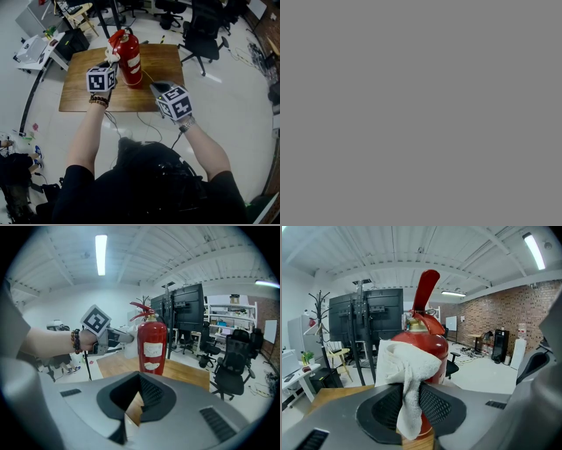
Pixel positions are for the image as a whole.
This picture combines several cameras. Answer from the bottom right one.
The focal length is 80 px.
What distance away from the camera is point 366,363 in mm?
982

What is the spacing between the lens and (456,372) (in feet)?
6.14

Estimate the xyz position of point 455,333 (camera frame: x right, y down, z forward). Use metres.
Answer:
(2.042, -0.257, 4.692)

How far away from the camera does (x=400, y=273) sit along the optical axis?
7.026ft

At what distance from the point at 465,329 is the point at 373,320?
437.5cm

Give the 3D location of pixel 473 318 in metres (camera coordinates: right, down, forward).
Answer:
(2.494, -0.935, 3.559)

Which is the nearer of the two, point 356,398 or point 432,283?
point 356,398

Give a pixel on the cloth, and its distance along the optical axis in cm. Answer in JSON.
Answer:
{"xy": [404, 366], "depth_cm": 8.9}

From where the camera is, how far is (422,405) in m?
0.09

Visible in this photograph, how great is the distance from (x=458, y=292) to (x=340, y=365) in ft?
16.82

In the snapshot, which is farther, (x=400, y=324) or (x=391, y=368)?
(x=400, y=324)

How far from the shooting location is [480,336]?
305.9 cm

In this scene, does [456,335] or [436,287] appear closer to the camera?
[436,287]

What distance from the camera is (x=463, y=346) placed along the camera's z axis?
4118mm

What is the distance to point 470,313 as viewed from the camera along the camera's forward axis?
3.68 m

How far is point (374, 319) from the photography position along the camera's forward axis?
0.90 metres

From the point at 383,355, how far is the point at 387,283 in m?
3.55

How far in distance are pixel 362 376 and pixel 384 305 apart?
100.6cm
